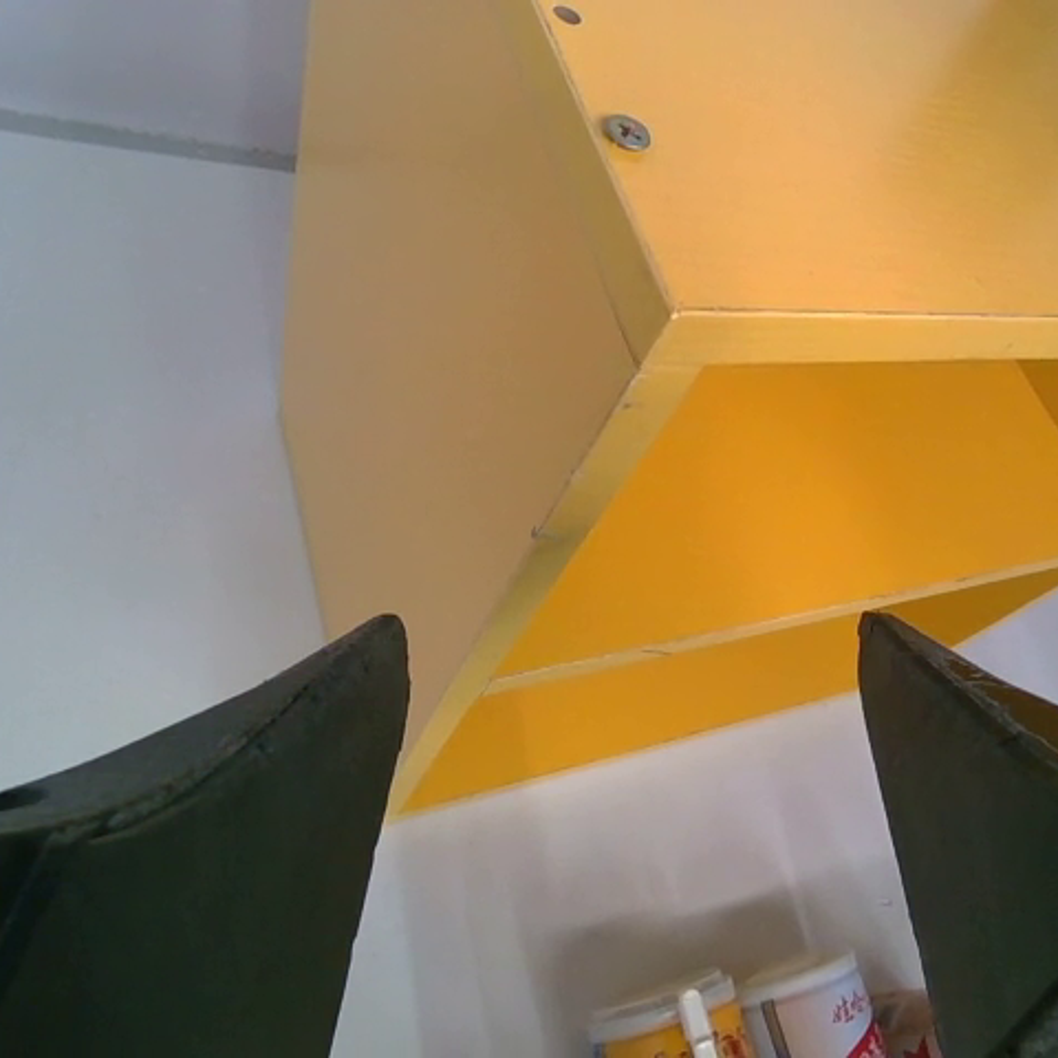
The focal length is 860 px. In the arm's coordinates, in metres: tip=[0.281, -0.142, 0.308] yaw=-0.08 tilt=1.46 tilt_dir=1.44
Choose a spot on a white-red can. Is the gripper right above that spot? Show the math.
White-red can: at (805, 1003)
Where the gripper would land: (386, 911)
Error right in the image ~ 0.176 m
Error up in the image ~ -0.038 m
Image right, in the arm's axes = (cos(yaw), sin(yaw)) = (cos(-0.08), sin(-0.08)) = (0.997, -0.080)
Image up, in the arm's axes = (-sin(yaw), cos(yaw)) = (0.080, 0.997)
Move = error right * image right + error up * image up = 0.176 * (0.997, -0.080) + (-0.038) * (0.080, 0.997) = (0.172, -0.052) m
Goal = tip + move = (0.281, -0.142) + (0.172, -0.052) = (0.453, -0.194) m
Distance to move = sqrt(0.172**2 + (-0.052)**2) = 0.180 m
Lined up (within 0.02 m)? 0.180 >= 0.02, so no
